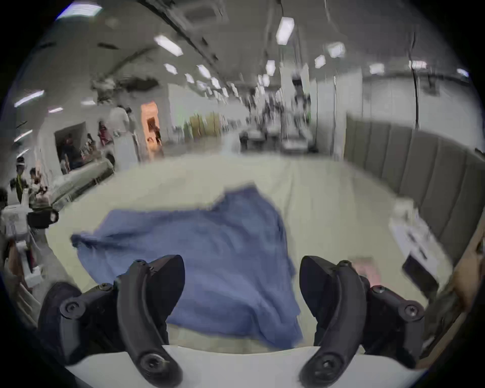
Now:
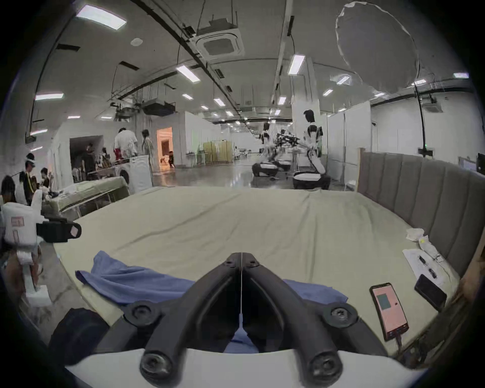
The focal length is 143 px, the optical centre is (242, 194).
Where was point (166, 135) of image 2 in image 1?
[151, 112]
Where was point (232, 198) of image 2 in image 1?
[211, 165]
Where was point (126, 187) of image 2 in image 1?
[112, 169]
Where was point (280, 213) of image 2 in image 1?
[256, 176]
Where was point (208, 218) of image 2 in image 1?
[183, 185]
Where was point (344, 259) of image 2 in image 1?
[318, 223]
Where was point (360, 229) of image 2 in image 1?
[341, 194]
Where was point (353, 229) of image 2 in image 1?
[333, 193]
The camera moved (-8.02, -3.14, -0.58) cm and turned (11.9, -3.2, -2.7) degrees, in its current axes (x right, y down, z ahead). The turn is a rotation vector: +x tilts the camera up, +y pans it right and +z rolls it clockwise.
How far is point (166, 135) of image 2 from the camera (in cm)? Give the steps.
In image 1: (151, 112)
Lens distortion: too large to triangulate
Estimated depth ≈ 673.0 cm
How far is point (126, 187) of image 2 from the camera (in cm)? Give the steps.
In image 1: (112, 169)
Lens distortion: too large to triangulate
Estimated depth ≈ 174.9 cm
